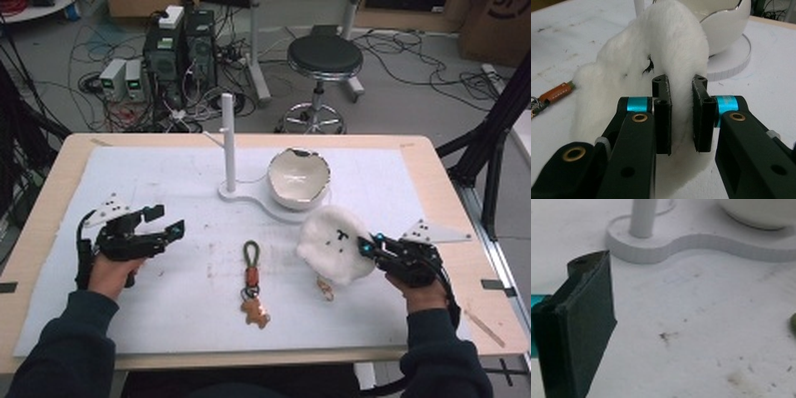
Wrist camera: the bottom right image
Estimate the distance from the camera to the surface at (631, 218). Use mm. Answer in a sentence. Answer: Relative to the camera, the surface at (631, 218) sits at a depth of 274 millimetres.
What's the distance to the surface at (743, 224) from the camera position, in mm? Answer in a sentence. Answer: The depth at the surface at (743, 224) is 331 millimetres.
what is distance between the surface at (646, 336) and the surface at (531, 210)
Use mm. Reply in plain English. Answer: Straight-line distance, the surface at (646, 336) to the surface at (531, 210): 179 millimetres.
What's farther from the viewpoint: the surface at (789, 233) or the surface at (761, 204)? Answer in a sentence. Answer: Measured from the camera, the farther of the surface at (789, 233) and the surface at (761, 204) is the surface at (789, 233).
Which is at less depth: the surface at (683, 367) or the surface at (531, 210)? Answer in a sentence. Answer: Depth-wise, of the surface at (683, 367) and the surface at (531, 210), the nearer is the surface at (683, 367).
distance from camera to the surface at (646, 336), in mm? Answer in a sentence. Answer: The camera is separated from the surface at (646, 336) by 217 millimetres.
